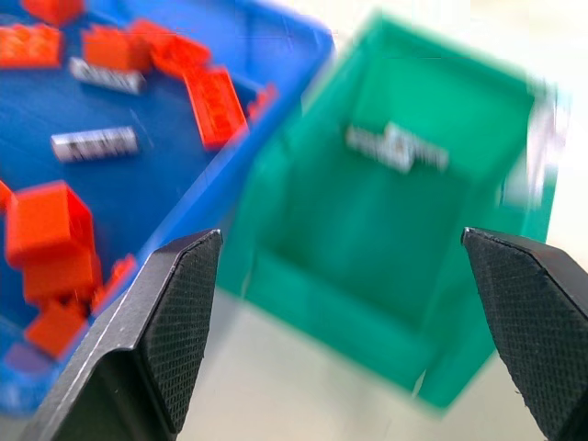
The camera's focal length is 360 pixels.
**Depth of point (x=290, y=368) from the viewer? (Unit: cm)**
About 17.0 centimetres.

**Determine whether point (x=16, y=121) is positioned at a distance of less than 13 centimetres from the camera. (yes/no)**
No.

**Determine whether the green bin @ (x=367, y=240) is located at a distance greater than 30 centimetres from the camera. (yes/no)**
No.

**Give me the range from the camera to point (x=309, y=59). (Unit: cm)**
About 21.3 centimetres.

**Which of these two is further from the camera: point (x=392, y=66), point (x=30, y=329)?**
Point (x=392, y=66).

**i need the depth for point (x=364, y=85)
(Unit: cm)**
About 22.3 centimetres.

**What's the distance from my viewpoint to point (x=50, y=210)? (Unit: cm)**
About 15.8 centimetres.

